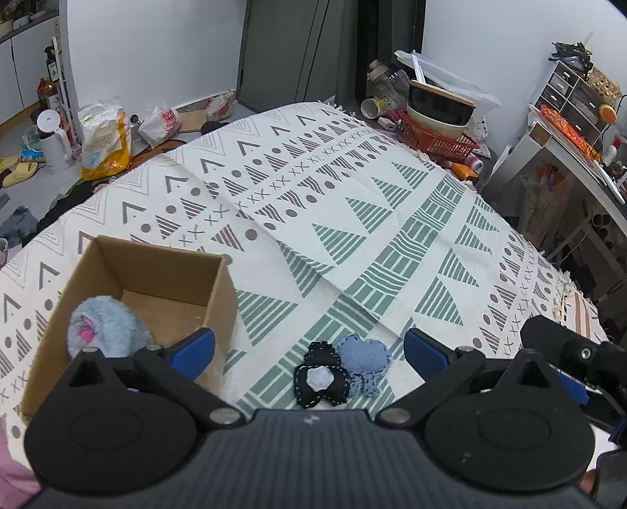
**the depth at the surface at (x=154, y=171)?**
423 mm.

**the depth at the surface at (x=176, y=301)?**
311 mm.

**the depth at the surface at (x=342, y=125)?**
596 mm.

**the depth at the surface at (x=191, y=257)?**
246 mm.

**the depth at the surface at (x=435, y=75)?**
610 mm.

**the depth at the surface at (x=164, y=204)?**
389 mm.

